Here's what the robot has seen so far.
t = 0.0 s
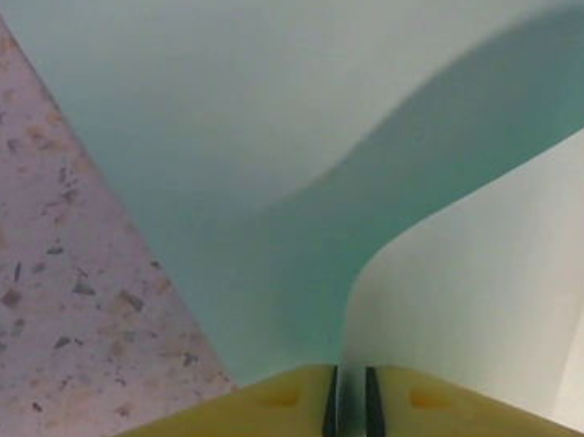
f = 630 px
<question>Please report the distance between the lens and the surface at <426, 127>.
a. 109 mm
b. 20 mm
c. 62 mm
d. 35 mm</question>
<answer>a. 109 mm</answer>
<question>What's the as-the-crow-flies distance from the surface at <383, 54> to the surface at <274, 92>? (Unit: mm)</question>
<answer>20 mm</answer>
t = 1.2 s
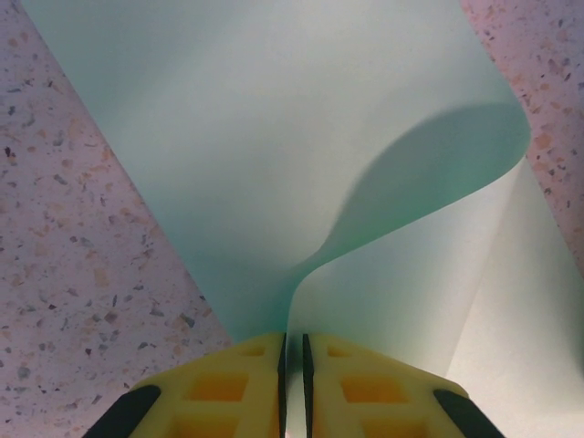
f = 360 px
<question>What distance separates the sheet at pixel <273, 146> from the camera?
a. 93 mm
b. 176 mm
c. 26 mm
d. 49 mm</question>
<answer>a. 93 mm</answer>
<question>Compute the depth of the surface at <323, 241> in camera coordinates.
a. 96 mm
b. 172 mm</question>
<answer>a. 96 mm</answer>
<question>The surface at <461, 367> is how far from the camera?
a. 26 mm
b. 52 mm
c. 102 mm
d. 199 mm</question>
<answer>c. 102 mm</answer>
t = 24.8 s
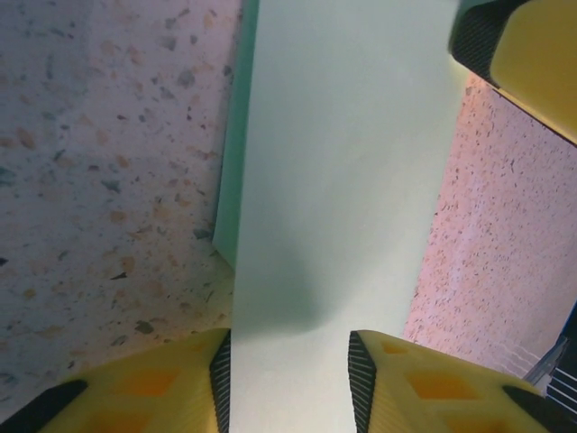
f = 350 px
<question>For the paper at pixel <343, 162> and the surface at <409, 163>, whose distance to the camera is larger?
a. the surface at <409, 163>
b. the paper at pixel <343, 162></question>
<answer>a. the surface at <409, 163></answer>
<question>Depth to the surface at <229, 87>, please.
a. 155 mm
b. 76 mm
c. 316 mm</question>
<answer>b. 76 mm</answer>
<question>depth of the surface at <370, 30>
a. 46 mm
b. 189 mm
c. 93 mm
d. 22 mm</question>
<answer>c. 93 mm</answer>
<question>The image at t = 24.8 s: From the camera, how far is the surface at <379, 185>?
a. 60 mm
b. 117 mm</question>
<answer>b. 117 mm</answer>
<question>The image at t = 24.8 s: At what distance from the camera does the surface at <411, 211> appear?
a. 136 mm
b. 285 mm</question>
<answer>a. 136 mm</answer>
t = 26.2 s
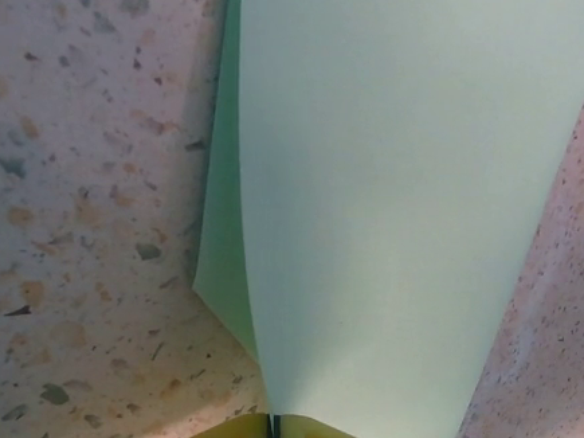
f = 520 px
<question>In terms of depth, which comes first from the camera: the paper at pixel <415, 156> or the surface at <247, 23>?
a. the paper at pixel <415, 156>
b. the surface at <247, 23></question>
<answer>b. the surface at <247, 23></answer>
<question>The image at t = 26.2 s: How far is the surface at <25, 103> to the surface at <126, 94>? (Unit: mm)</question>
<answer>13 mm</answer>
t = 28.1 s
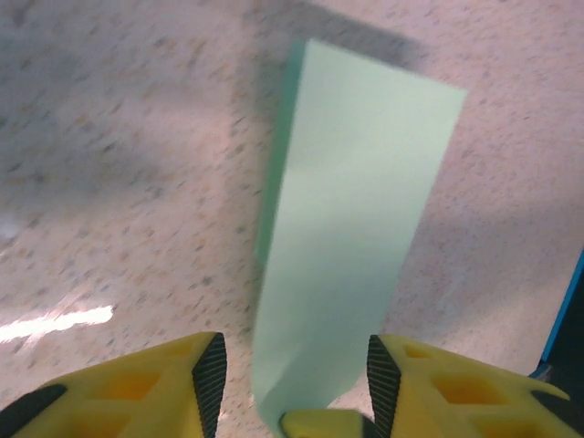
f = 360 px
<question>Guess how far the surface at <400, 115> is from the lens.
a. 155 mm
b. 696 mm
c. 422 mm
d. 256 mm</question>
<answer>a. 155 mm</answer>
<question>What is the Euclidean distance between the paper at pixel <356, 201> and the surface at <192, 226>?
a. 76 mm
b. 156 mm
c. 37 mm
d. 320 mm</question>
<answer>a. 76 mm</answer>
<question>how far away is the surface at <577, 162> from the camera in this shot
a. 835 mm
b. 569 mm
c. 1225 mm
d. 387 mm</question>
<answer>d. 387 mm</answer>
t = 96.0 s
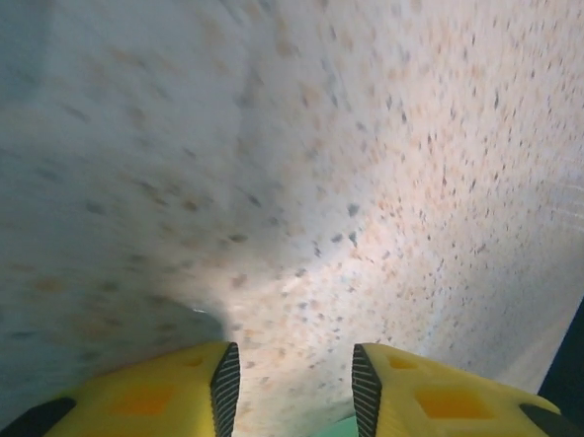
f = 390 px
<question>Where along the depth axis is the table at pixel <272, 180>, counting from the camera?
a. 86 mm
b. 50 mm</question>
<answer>a. 86 mm</answer>
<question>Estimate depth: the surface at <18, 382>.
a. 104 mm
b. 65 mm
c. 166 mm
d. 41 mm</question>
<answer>b. 65 mm</answer>
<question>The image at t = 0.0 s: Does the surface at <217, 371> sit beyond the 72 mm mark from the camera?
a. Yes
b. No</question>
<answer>a. Yes</answer>
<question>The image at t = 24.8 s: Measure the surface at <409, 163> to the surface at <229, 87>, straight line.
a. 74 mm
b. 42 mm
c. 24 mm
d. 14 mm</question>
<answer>a. 74 mm</answer>
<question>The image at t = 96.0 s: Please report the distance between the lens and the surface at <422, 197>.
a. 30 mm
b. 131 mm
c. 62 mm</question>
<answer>b. 131 mm</answer>
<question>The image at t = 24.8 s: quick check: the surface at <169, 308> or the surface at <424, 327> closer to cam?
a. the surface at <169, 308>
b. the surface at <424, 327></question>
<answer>a. the surface at <169, 308></answer>
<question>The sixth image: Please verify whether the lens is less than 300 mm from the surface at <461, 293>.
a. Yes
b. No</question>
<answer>a. Yes</answer>
